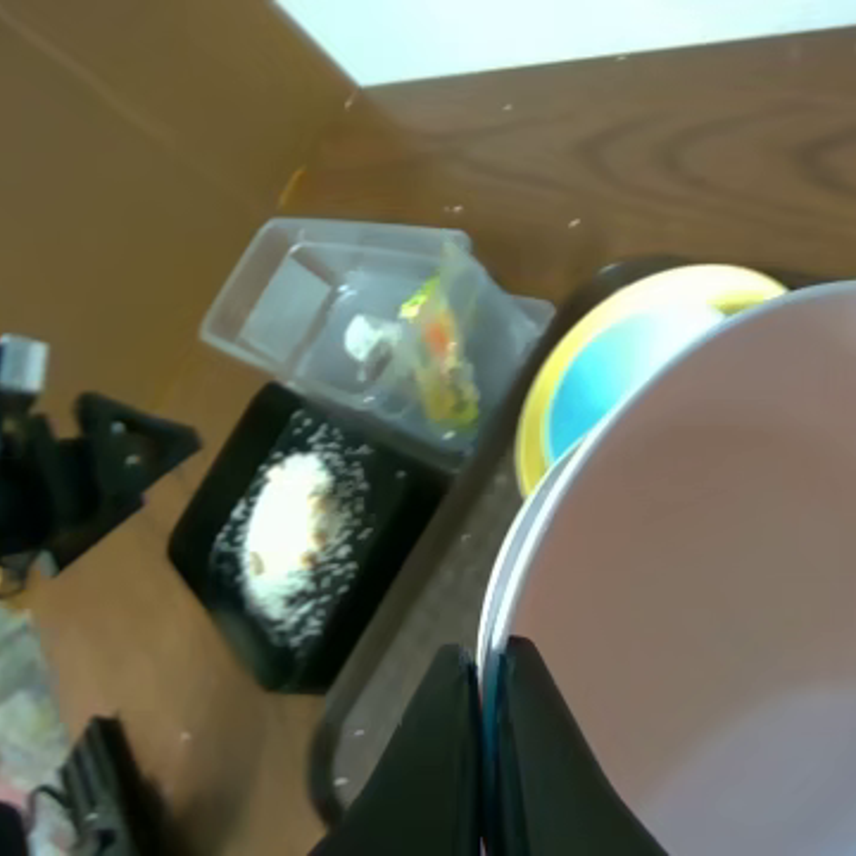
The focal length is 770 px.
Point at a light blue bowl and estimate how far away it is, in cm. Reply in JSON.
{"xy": [650, 336], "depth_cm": 45.1}
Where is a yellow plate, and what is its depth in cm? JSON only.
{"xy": [724, 286], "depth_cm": 44.1}
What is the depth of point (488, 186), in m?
0.702
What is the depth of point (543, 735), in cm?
6.8
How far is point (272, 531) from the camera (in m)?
0.663
